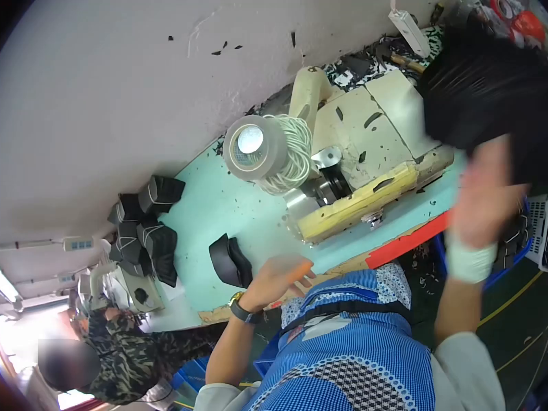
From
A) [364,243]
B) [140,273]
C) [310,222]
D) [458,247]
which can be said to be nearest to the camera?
[458,247]

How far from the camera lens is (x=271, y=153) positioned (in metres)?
0.167

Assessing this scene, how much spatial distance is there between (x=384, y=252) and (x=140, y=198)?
78.2cm

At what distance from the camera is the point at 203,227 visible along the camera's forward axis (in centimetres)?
67.0

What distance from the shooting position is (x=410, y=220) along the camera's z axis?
428mm

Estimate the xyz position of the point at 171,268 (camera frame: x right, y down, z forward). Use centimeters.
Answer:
(-38.1, 23.1, 68.6)

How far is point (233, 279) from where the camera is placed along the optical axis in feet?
1.837

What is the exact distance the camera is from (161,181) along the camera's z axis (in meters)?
0.611

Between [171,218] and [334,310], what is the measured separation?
0.661m

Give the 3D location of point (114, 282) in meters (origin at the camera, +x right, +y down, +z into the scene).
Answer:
(-0.783, 0.370, 0.760)

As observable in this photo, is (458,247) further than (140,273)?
No

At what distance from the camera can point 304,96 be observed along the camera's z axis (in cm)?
26.7

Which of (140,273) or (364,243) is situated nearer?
(364,243)

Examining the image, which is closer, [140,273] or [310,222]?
[310,222]

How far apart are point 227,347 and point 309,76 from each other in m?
0.468

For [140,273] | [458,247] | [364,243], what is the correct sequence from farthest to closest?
1. [140,273]
2. [364,243]
3. [458,247]

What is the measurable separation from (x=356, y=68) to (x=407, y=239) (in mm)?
478

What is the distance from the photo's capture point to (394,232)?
0.443m

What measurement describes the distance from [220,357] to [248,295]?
0.150m

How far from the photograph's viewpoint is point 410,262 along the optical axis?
1064 millimetres

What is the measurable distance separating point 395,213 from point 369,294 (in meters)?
0.211

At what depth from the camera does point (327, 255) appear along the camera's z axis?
0.513 metres

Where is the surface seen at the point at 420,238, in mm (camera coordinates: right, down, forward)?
(350, 79, 411)
